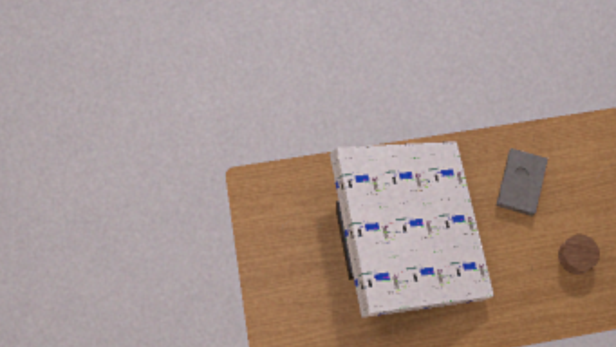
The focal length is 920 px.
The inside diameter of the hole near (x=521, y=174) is 0.6in.
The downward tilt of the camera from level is 74 deg.
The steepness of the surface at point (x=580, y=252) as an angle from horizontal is 0 deg.
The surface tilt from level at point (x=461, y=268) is 21 deg.
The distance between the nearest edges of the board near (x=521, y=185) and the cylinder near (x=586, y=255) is 1.6in.
